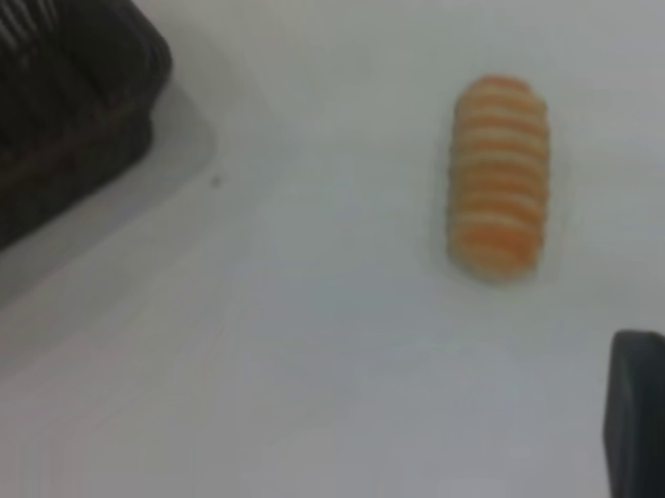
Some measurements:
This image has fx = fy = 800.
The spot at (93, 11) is 8.9 centimeters above the table.
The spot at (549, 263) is 0.0 centimeters above the table.
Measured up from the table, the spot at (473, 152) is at 4.0 centimeters.
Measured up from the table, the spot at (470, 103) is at 3.6 centimeters.
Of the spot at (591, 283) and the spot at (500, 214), the spot at (500, 214) is higher.
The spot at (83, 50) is 5.7 centimeters above the table.
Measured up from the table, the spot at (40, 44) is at 4.6 centimeters.
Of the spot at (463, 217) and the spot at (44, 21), the spot at (463, 217) is lower.
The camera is 44.5 centimeters above the table.
